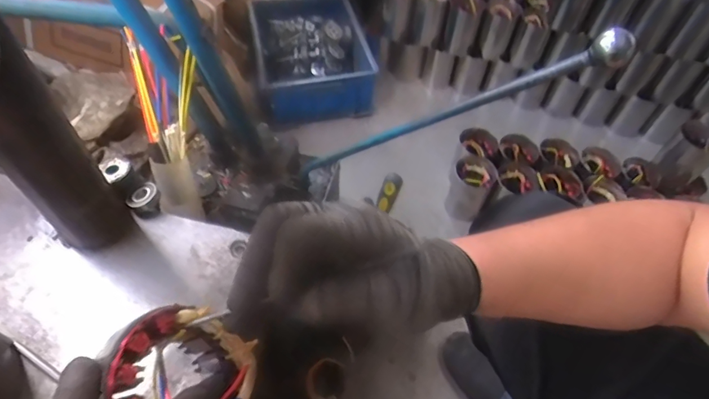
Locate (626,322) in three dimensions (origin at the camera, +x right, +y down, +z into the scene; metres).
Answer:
(0.229, 0.103, 0.371)

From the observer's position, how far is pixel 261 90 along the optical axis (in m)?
1.123

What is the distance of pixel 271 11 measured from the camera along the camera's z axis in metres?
1.253

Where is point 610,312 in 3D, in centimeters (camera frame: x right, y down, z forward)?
(21.3, 9.4, 36.7)

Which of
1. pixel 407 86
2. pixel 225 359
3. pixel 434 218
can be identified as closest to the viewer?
pixel 225 359

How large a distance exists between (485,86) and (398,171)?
15.39 inches

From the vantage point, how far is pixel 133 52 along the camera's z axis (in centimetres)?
54.1

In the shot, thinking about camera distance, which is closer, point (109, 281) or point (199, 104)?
point (109, 281)

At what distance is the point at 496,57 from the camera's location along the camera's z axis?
1.207 meters

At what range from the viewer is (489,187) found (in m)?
1.014

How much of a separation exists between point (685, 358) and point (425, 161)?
807 mm

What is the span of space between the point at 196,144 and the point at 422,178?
24.97 inches

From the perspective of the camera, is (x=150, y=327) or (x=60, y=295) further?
(x=60, y=295)

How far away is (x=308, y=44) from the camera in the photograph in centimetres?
123.7

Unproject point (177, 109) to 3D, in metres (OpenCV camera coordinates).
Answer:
(-0.213, -0.109, 0.547)

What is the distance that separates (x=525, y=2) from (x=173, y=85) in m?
1.076

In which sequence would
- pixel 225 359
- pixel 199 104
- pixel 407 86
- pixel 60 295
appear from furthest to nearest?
pixel 407 86 > pixel 199 104 > pixel 60 295 > pixel 225 359

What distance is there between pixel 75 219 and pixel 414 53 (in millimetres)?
1056

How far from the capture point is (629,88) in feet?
3.974

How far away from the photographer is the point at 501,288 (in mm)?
331

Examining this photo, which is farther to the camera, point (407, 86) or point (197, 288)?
point (407, 86)

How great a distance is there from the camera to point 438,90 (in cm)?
132.4

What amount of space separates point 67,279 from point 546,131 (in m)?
1.229
